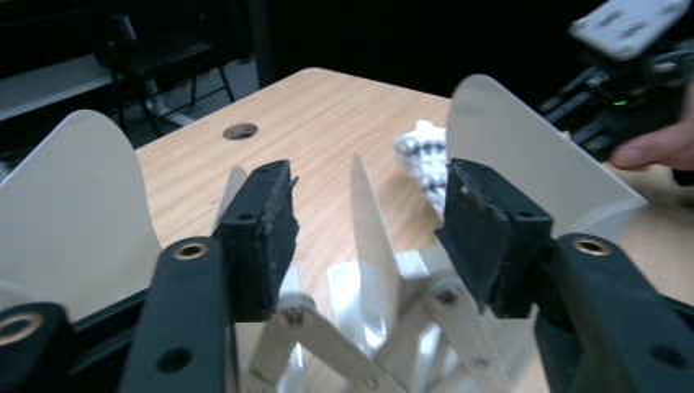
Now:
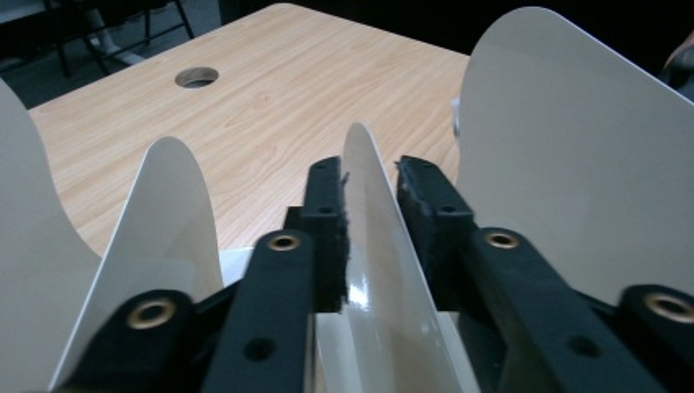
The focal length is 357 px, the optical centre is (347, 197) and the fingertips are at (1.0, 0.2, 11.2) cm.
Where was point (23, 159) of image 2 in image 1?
[132, 189]
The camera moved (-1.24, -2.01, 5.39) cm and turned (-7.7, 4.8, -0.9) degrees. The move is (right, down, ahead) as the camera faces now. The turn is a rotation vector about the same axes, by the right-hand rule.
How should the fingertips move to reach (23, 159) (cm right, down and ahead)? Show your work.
Match in image 1: (132, 189)
Lens distortion: small
Without the rotation = (132, 189) rotated by (7.7, -4.8, 0.9) degrees = (86, 135)
Shift in x = 86 - 23 = 63 px
Pixels from centre = 86 - 347 = -261 px
Depth = (focal length × move right - pixels from centre × move ahead) / shift = (357 × (-1.24) - (-261) × 5.39) / 63 = (-442.68 - (-1406.79)) / 63 = 964.11 / 63 = 15.3 cm
Right of the camera = (x - centre x) × depth / focal length = (23 - 347) × 15.3 / 357 = -13.9 cm
Down from the camera = (y - centre y) × depth / focal length = (159 - 197) × 15.3 / 357 = -1.6 cm
From the fingertips = (right, down, depth) - fingertips = (-13.9, -1.6, 15.3) - (1.0, 0.2, 11.2) = (-14.9, -1.8, 4.1) cm
Between the fingers? no
